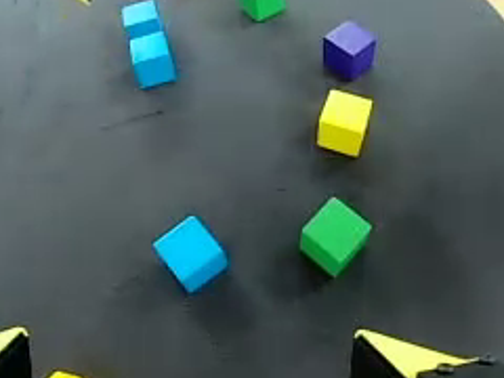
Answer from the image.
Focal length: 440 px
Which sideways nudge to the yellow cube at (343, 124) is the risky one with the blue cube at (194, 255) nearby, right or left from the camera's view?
left
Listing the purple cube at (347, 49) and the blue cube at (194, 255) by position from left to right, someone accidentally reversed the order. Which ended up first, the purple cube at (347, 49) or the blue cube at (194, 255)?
the purple cube
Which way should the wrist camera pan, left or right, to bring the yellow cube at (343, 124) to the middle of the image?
right
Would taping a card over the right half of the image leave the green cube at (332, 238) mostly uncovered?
no
